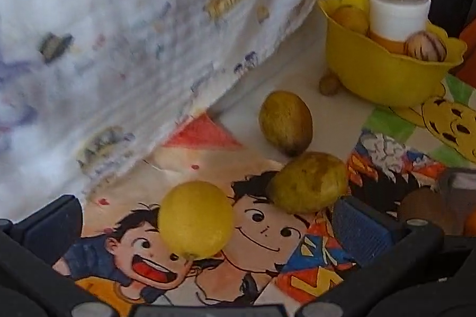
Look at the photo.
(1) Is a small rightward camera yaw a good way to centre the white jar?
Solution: Yes
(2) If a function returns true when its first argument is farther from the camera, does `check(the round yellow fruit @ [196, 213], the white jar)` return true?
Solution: No
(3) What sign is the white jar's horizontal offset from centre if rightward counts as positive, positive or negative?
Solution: Positive
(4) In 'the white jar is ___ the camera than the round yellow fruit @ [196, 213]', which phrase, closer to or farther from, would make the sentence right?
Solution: Farther from
